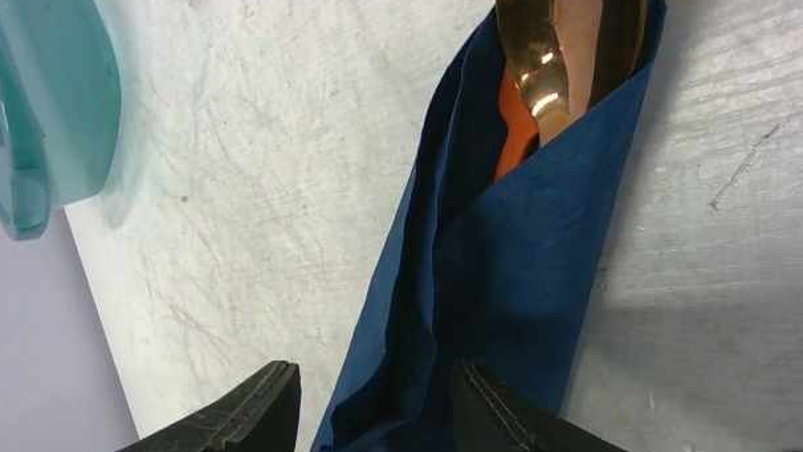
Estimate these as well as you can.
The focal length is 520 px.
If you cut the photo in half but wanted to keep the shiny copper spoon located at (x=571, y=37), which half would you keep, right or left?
right

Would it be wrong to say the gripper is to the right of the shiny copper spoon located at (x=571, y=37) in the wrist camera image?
yes

